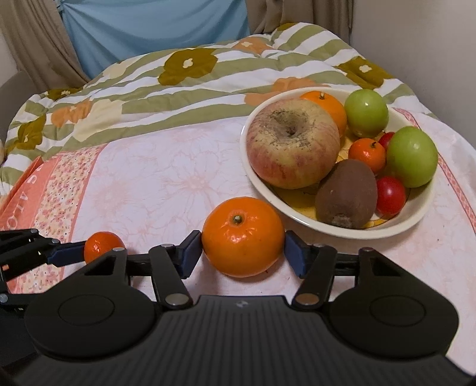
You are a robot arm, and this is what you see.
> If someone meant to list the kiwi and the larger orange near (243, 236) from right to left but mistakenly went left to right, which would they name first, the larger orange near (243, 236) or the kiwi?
the larger orange
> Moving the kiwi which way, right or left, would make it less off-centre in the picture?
left
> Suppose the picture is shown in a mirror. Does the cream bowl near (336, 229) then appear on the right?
no
